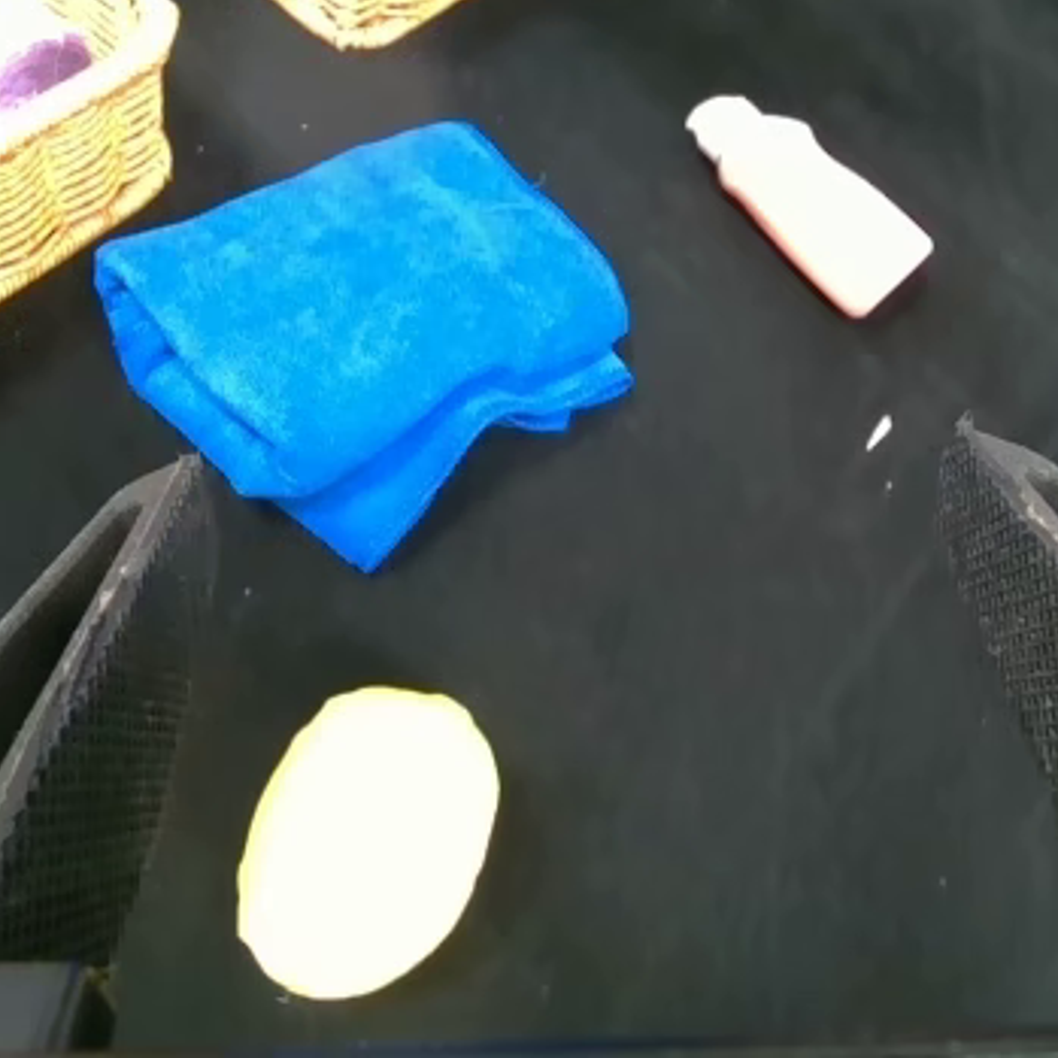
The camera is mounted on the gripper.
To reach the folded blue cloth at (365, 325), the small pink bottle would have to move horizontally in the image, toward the left.
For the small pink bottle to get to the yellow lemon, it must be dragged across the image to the left.
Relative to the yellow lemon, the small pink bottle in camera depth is farther.
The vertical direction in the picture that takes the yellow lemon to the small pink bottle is up.
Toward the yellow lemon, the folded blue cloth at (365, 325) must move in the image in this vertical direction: down.
